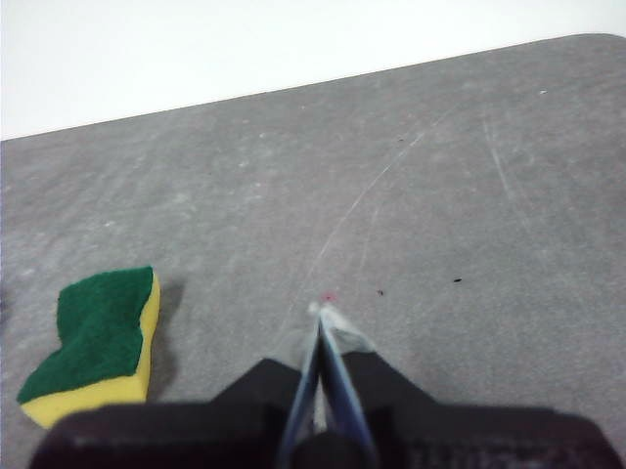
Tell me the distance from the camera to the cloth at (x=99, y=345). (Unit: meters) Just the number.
0.263

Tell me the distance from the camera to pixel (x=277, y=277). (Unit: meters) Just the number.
0.338

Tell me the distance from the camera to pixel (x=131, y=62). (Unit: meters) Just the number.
0.715

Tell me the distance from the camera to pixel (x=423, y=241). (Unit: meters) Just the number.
0.342

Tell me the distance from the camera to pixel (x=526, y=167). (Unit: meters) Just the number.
0.404

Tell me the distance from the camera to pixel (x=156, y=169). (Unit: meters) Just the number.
0.549

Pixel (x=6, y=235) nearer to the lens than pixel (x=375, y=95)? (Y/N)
Y

